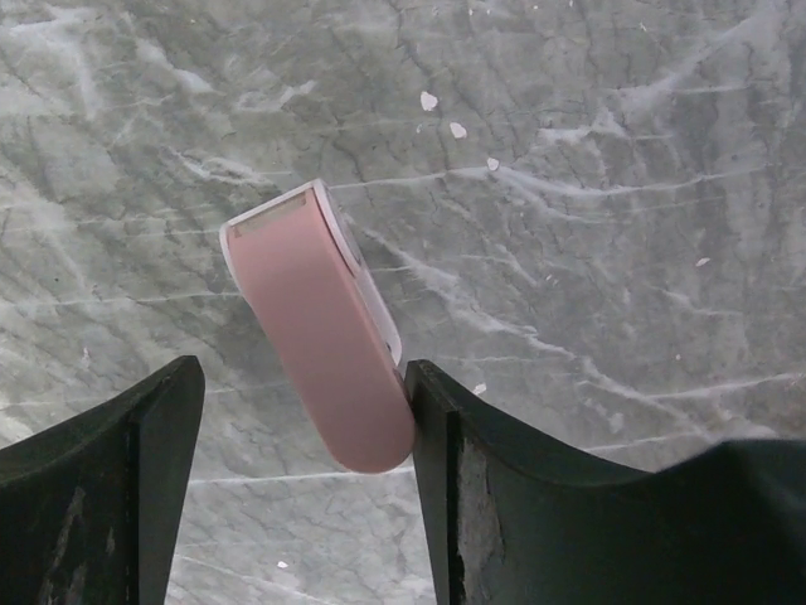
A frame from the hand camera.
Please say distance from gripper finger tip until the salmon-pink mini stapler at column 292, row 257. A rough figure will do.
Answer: 5 cm
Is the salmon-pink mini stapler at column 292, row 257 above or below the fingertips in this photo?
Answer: above
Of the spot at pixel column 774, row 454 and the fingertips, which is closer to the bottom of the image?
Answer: the spot at pixel column 774, row 454
